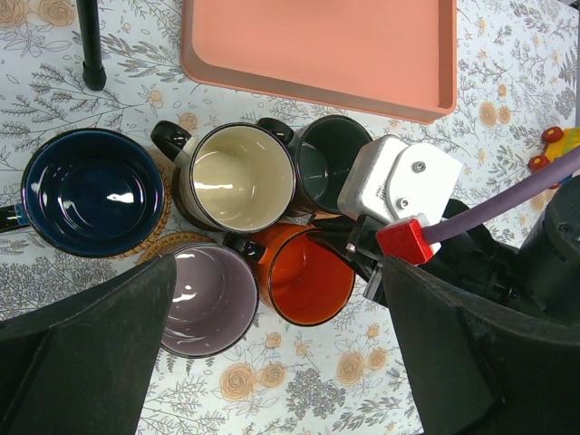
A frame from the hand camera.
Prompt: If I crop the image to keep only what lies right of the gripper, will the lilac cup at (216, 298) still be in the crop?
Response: No.

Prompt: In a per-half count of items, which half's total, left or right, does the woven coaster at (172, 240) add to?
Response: Left.

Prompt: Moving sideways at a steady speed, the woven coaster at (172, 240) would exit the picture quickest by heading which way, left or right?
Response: Left.

